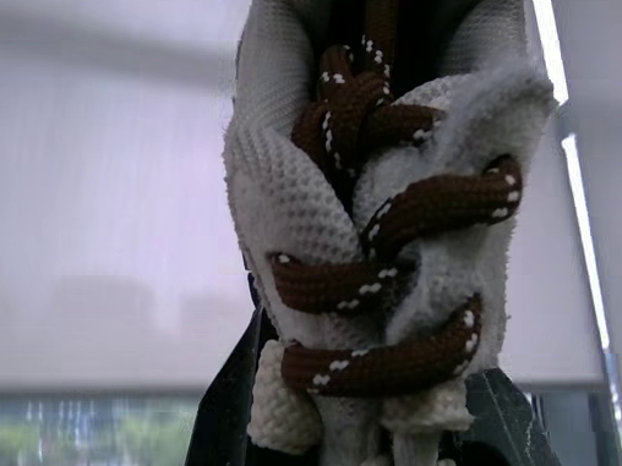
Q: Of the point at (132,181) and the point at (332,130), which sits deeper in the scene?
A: point at (132,181)
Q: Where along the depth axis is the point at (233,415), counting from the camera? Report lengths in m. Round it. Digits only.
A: 0.06
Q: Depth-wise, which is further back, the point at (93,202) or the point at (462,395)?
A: point at (93,202)
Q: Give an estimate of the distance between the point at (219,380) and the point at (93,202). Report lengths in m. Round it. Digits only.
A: 0.85
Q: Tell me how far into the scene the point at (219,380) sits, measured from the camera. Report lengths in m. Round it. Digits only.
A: 0.07
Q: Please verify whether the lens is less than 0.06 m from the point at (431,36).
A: no
